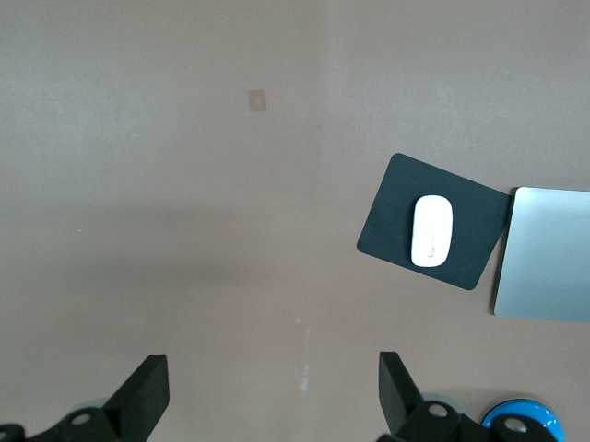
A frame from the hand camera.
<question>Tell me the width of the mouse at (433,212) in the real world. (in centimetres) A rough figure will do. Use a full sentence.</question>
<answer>The physical width of the mouse at (433,212) comes out to 6 centimetres.</answer>
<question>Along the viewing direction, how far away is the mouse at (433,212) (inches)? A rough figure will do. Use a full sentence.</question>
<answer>The mouse at (433,212) lies at roughly 21 inches from the camera.</answer>
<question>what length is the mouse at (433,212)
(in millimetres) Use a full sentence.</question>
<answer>Measured end to end, the mouse at (433,212) is approximately 110 millimetres.</answer>
